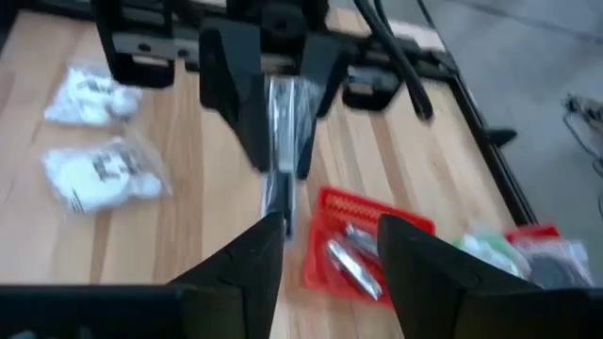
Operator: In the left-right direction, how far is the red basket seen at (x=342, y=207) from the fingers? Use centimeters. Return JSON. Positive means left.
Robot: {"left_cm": -3.7}
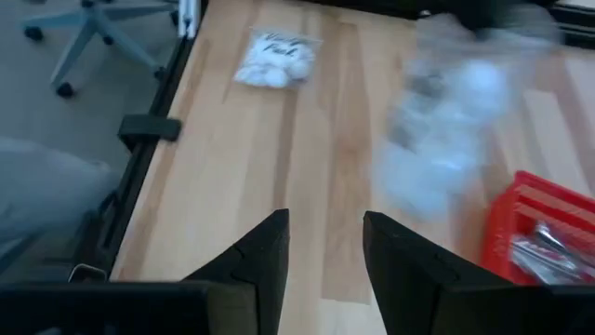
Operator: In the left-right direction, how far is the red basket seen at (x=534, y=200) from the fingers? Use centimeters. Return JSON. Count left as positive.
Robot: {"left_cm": -22.5}
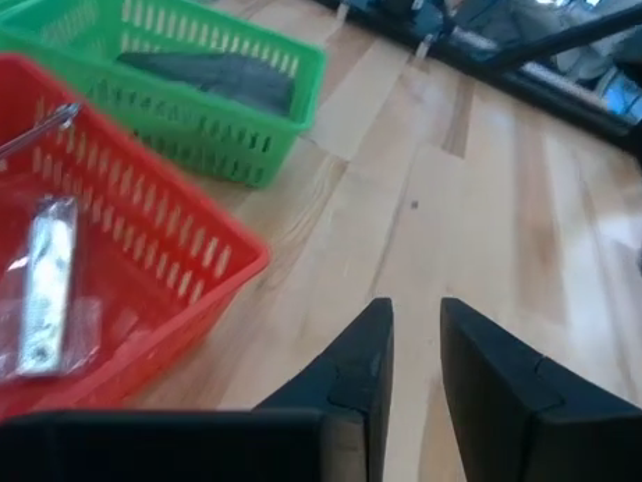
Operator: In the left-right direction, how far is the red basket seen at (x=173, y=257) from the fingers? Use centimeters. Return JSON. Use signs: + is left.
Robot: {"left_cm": 9.9}
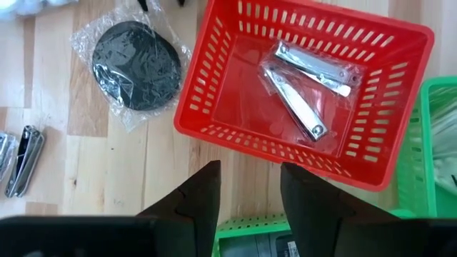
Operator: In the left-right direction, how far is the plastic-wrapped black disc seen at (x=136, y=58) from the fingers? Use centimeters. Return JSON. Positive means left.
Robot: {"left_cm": 10.3}
